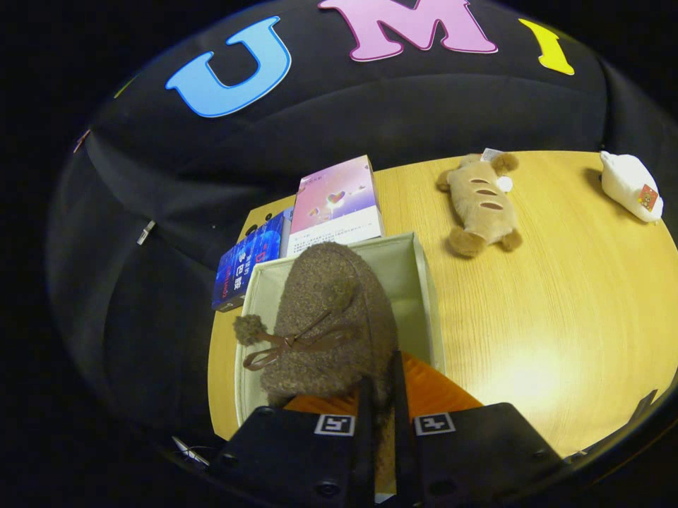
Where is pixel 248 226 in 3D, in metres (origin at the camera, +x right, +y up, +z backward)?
(-0.295, 0.101, -0.709)

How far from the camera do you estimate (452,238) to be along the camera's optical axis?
0.32 metres

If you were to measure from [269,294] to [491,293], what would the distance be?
30.8cm

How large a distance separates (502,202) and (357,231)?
23.3 cm

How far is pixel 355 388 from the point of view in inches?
3.82

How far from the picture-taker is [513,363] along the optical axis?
207mm

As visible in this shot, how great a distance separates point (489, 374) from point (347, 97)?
0.65 m

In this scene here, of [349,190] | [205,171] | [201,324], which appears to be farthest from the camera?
[201,324]

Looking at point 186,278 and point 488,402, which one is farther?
point 186,278

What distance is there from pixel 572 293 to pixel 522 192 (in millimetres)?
253

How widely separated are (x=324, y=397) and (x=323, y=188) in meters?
0.41

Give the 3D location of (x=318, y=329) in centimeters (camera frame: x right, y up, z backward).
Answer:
(-1.3, -4.9, -12.6)

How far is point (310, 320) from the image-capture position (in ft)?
0.43

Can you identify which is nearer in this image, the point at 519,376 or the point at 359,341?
the point at 359,341

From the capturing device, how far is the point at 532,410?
148 millimetres

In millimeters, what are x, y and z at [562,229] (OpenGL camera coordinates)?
(385, 57, -263)

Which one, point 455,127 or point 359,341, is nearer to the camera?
point 359,341

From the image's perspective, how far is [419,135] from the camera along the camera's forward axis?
0.48 metres

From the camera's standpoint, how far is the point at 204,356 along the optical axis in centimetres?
68.2

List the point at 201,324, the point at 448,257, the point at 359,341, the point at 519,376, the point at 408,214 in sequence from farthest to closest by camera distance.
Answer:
the point at 201,324 → the point at 408,214 → the point at 448,257 → the point at 519,376 → the point at 359,341

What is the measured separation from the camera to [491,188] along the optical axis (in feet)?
1.00

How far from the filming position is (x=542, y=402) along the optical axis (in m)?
0.15

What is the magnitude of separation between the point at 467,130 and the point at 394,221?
1.159 feet
